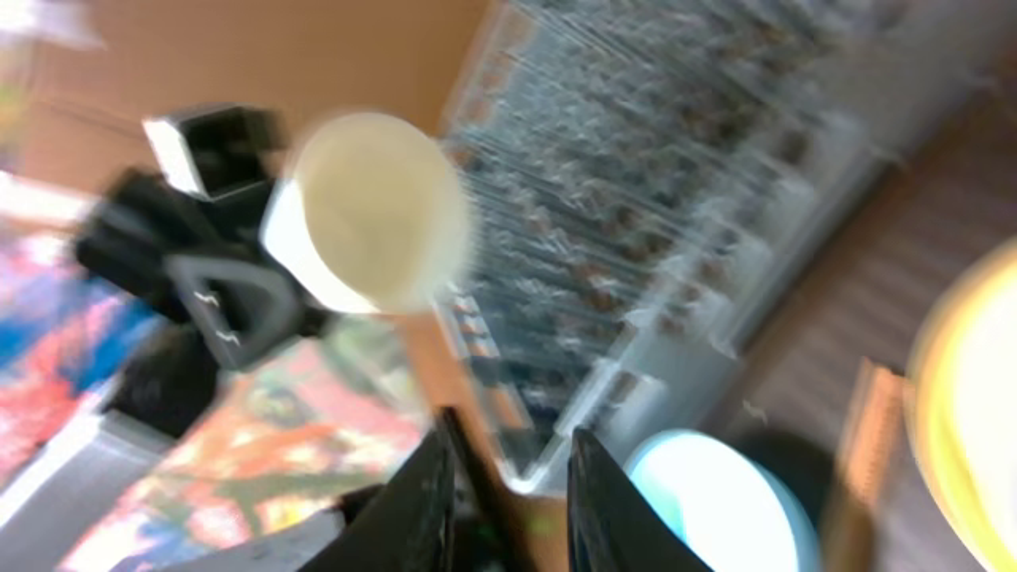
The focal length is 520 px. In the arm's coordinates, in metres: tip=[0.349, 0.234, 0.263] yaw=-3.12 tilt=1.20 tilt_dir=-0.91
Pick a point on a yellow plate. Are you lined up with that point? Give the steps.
Yellow plate: at (941, 458)
Going straight down, the gripper lands at: (1002, 499)
Error right in the picture ≈ -0.016 m
Error up in the picture ≈ 0.017 m
Picture right, in the arm's axes = (cos(yaw), sin(yaw)) = (cos(-3.12), sin(-3.12)) = (-1.000, -0.022)
Picture up, in the arm's axes = (-sin(yaw), cos(yaw)) = (0.022, -1.000)
Move = error right × picture right + error up × picture up = -0.016 × (-1.000, -0.022) + 0.017 × (0.022, -1.000) = (0.016, -0.017) m
Target = tip + move = (0.349, 0.234) + (0.016, -0.017) = (0.365, 0.217) m
Length of the move = √(0.016² + (-0.017)²) = 0.023 m
Lined up (within 0.02 m)? 0.023 ≥ 0.02, so no
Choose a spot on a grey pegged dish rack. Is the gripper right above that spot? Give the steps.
Grey pegged dish rack: at (669, 148)
Going straight down, the gripper lands at: (1002, 499)
Error right in the picture ≈ -0.142 m
Error up in the picture ≈ 0.284 m
Picture right, in the arm's axes = (cos(yaw), sin(yaw)) = (cos(-3.12), sin(-3.12)) = (-1.000, -0.022)
Picture up, in the arm's axes = (-sin(yaw), cos(yaw)) = (0.022, -1.000)
Move = error right × picture right + error up × picture up = -0.142 × (-1.000, -0.022) + 0.284 × (0.022, -1.000) = (0.148, -0.281) m
Target = tip + move = (0.349, 0.234) + (0.148, -0.281) = (0.497, -0.047) m
Length of the move = √(0.148² + (-0.281)²) = 0.318 m
Lined up (within 0.02 m)? 0.318 ≥ 0.02, so no
